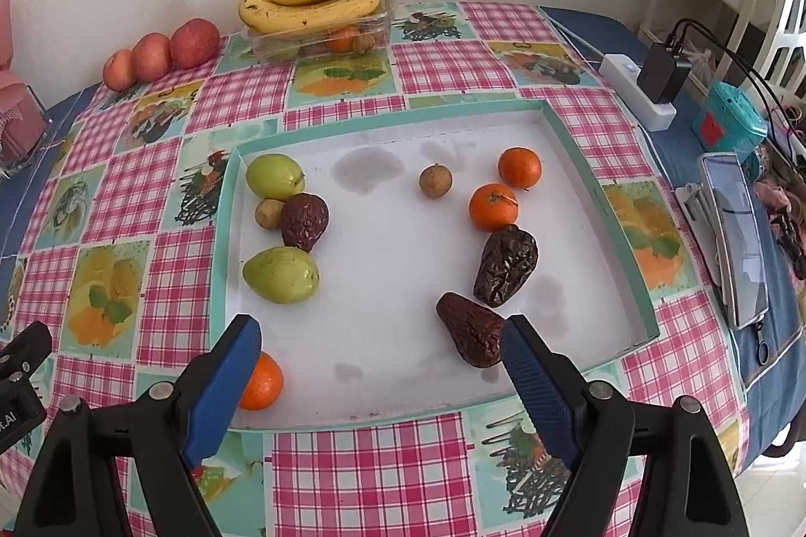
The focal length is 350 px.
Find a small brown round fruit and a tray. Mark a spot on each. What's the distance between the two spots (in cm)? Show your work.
Small brown round fruit: pixel (434, 177), depth: about 25.5 cm
Tray: pixel (365, 352), depth: about 21.7 cm
Gap in the image plane: about 12.8 cm
Depth gap = 25.5 - 21.7 = 3.8 cm
Straight-line distance = sqrt(gap in the image plane^2 + depth gap^2) = sqrt(12.8^2 + 3.8^2) = 13.4 cm
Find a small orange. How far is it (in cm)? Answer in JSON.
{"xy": [266, 382], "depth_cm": 18.5}
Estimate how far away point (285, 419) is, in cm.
19.6
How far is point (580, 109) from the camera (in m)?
0.31
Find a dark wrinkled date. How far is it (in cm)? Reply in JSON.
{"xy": [510, 249], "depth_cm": 21.1}
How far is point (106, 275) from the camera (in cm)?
26.3
